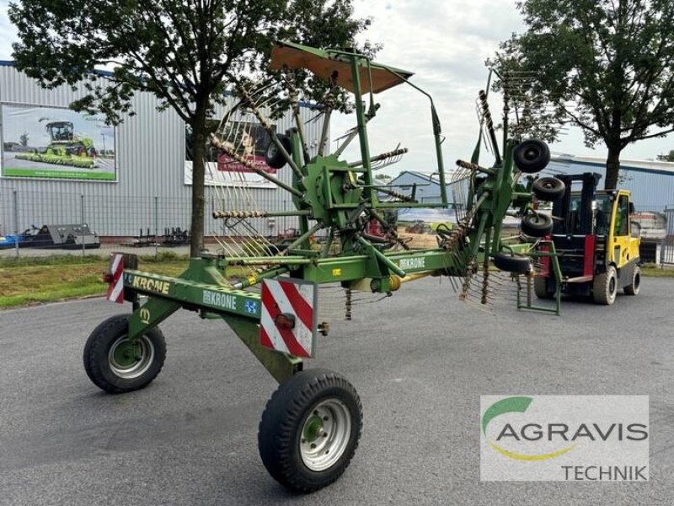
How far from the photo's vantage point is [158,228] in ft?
65.1

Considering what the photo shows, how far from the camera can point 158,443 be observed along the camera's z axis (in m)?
3.63

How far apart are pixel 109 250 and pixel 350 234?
45.8 feet

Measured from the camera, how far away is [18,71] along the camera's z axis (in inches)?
443

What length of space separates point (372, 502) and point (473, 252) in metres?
3.47

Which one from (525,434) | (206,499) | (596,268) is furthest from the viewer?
(596,268)

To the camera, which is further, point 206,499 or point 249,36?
point 249,36

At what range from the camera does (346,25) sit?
11492mm

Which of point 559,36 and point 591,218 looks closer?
point 591,218

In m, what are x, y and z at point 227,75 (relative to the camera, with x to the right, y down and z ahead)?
(-2.38, -3.87, 11.53)

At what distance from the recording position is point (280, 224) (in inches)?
492

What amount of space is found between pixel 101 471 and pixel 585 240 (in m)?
9.01

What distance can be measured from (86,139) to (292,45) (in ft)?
65.0

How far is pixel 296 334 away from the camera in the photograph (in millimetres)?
3045

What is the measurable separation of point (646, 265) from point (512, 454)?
1614 centimetres

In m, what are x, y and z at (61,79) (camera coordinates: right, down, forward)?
(-5.76, -3.62, 11.05)

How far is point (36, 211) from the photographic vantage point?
60.2 feet

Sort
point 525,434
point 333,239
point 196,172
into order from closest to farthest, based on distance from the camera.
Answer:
point 525,434 < point 333,239 < point 196,172

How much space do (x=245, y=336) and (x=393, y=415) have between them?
148cm

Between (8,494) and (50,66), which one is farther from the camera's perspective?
(50,66)

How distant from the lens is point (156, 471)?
3236 millimetres

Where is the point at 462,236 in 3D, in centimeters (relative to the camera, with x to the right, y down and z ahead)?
(139, -18, 582)

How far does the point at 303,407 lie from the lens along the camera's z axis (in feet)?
9.54
